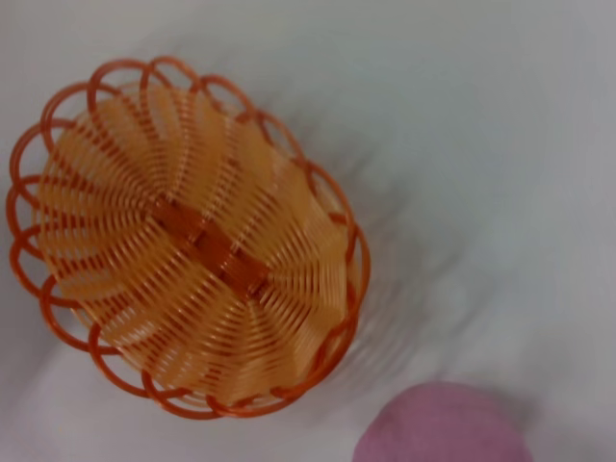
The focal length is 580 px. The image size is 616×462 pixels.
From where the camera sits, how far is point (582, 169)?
23.7 centimetres

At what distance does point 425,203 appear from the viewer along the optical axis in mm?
253

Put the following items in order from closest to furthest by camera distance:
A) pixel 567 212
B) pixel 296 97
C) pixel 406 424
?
pixel 406 424
pixel 567 212
pixel 296 97

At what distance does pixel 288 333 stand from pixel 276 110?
0.367 feet

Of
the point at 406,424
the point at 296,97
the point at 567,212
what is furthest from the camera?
the point at 296,97

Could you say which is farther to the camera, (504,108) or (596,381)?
(504,108)

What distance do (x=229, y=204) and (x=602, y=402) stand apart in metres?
0.17

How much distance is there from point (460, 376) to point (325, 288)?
63mm

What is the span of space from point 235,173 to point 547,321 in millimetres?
145

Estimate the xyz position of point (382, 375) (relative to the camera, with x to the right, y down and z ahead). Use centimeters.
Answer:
(2.8, 5.8, 23.8)

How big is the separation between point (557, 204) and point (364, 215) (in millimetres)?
79

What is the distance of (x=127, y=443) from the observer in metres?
0.26

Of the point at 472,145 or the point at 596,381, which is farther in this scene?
the point at 472,145

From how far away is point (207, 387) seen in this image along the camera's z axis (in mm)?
229

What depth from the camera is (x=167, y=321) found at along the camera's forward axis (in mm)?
254

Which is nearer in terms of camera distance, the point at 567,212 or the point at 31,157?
the point at 567,212

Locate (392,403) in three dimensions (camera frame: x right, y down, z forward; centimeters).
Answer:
(2.8, 6.1, 20.8)

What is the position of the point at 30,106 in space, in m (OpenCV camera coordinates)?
(-0.159, -0.071, 0.330)

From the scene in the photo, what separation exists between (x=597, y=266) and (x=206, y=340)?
16.0 centimetres

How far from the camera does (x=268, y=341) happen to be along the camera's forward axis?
24.2 centimetres

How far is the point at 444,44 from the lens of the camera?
0.887 feet

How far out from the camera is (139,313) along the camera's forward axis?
0.26 meters

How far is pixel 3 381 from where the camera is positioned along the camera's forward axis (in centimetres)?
28.8
